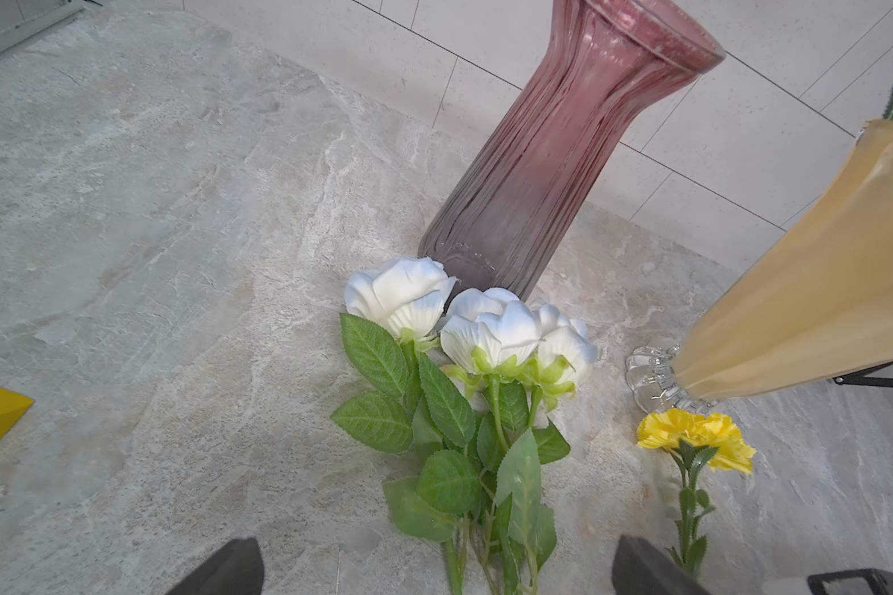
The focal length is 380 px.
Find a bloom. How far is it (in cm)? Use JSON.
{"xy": [399, 294], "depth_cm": 24.5}
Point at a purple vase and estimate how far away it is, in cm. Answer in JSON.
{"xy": [631, 50], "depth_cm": 18.8}
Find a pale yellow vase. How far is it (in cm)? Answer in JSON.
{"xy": [877, 284], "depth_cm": 21.3}
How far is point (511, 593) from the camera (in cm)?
21.6
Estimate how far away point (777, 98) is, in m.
0.456
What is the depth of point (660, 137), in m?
0.489
